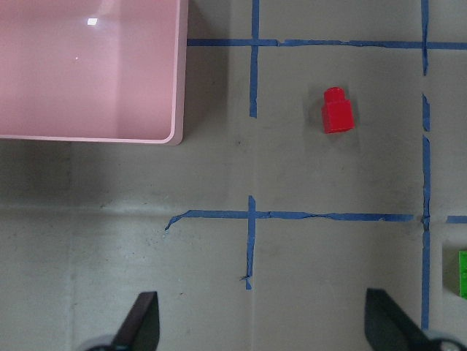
sideways offset of the red block from fingertips (centimeters; count left as positive): -12
Vertical direction from the gripper axis to the red block in wrist view: up
